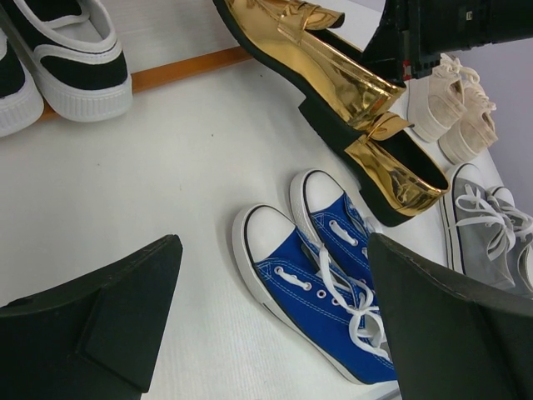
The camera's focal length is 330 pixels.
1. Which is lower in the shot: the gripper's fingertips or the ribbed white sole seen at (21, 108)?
the gripper's fingertips
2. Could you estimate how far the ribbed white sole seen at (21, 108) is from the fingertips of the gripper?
22.9 cm
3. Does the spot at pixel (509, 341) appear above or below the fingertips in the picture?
below
